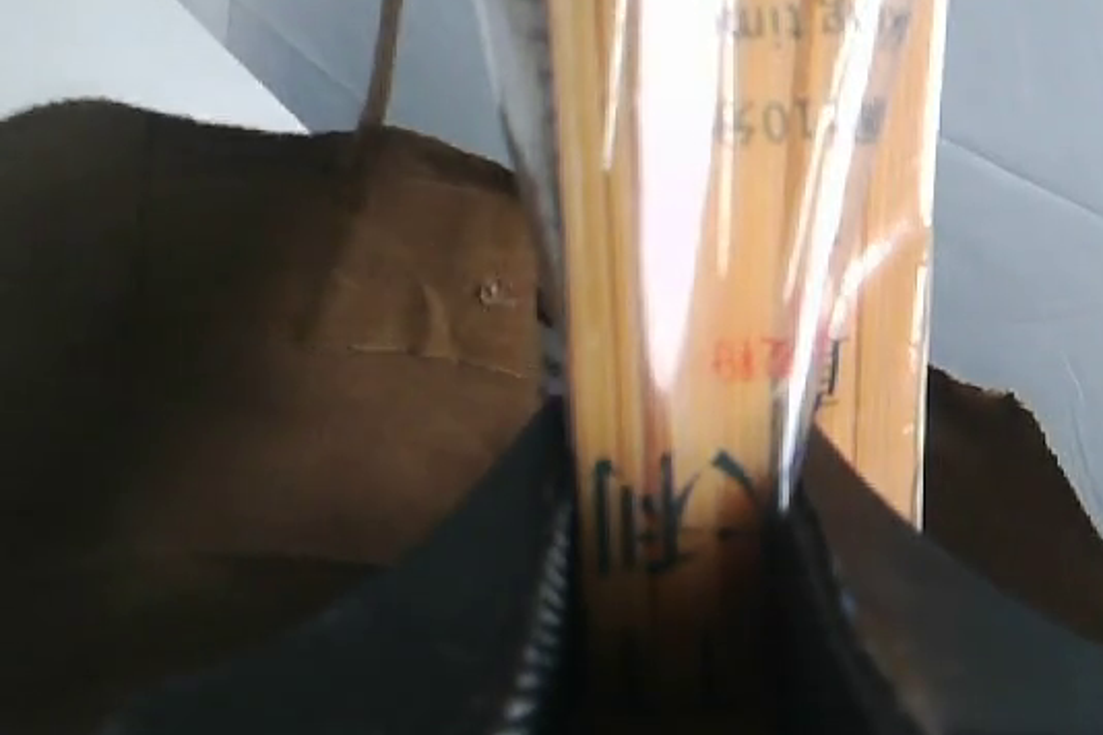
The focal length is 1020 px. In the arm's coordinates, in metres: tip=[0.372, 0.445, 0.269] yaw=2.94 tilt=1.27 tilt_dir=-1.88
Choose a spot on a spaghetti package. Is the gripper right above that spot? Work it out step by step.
Spaghetti package: pixel (734, 135)
Spot straight below the gripper: (671, 523)
Gap right in the image ≈ -0.012 m (measured in the arm's xy plane; from this camera angle, the point appears right of the landing spot)
Gap up in the image ≈ 0.009 m
Image right, in the arm's axes = (cos(yaw), sin(yaw)) = (cos(2.94), sin(2.94)) = (-0.980, 0.200)
Image up, in the arm's axes = (-sin(yaw), cos(yaw)) = (-0.200, -0.980)
Move = gap right * image right + gap up * image up = -0.012 * (-0.980, 0.200) + 0.009 * (-0.200, -0.980) = (0.010, -0.011) m
Target = tip + move = (0.372, 0.445) + (0.010, -0.011) = (0.382, 0.434) m
Length of the move = sqrt(0.010^2 + (-0.011)^2) = 0.015 m
Lined up (within 0.02 m)? 0.015 < 0.02, so yes
